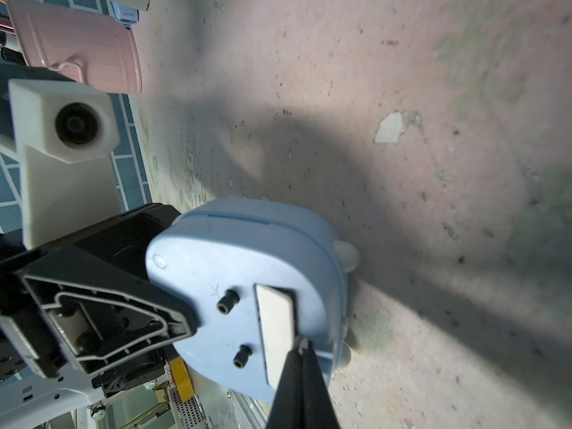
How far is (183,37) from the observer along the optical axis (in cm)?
21.3

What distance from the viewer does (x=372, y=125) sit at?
0.09 meters

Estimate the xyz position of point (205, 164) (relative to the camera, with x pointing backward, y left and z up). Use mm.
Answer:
(-242, 78, 45)

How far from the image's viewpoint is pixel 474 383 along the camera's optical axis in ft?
0.27

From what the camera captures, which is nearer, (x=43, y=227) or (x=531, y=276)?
(x=531, y=276)

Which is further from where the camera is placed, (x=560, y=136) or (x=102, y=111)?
(x=102, y=111)

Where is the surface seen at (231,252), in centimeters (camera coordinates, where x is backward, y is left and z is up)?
(-8.9, 2.0, -1.3)

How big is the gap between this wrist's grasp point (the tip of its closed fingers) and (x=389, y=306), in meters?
0.05

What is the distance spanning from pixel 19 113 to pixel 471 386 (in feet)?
0.68

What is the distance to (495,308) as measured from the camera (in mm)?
72

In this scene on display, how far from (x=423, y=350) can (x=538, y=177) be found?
0.234 ft

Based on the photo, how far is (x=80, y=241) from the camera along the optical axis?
0.13 meters

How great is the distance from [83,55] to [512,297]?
449 millimetres

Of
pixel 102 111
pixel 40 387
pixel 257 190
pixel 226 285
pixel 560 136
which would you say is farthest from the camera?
pixel 40 387

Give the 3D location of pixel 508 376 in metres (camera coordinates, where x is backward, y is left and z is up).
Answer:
(-0.073, -0.072, -0.048)

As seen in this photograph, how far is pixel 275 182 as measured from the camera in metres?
0.15

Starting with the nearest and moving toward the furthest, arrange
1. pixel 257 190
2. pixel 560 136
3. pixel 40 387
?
pixel 560 136 < pixel 257 190 < pixel 40 387

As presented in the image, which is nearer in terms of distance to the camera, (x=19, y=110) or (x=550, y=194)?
(x=550, y=194)

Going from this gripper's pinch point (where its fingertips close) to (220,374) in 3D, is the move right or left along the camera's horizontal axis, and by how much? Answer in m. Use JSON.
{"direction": "left", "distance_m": 0.039}

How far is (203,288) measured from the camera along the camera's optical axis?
10.2 cm

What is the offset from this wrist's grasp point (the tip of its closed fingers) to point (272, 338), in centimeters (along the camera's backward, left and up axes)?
(-0.5, 1.0, 0.6)

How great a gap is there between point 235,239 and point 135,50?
38.1 cm

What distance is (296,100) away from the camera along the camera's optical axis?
122 mm

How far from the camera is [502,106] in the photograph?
62 millimetres

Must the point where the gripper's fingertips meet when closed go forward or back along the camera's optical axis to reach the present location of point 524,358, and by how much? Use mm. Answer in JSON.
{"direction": "back", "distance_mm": 25}

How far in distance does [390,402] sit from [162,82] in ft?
1.15

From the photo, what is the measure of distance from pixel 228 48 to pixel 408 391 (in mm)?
206
